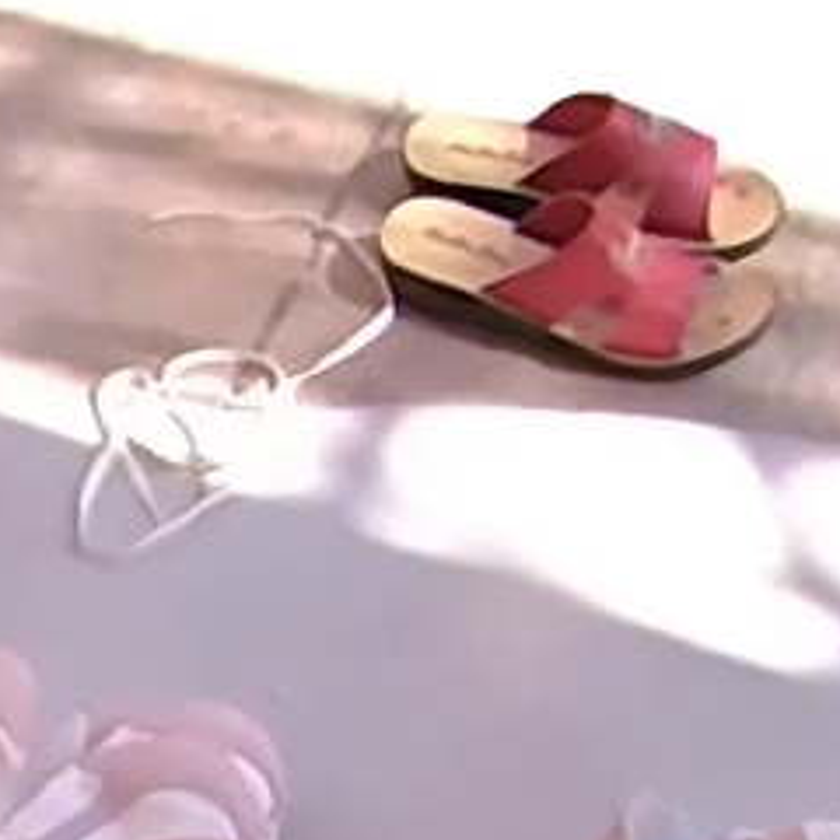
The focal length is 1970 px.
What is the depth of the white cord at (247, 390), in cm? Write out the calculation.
Opposite edges: (240, 213), (117, 565)
Physical size ~ 22.0 cm
Size in the image = sqrt((240 - 117)**2 + (565 - 213)**2) = 373 px
Distance = focal length * physical size / size in the image = 1970 * 22.0 / 373 = 116.2 cm
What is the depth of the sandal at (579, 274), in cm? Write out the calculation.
Opposite edges: (392, 207), (762, 333)
Physical size ~ 22.8 cm
Size in the image = sqrt((762 - 392)**2 + (333 - 207)**2) = 391 px
Distance = focal length * physical size / size in the image = 1970 * 22.8 / 391 = 114.9 cm
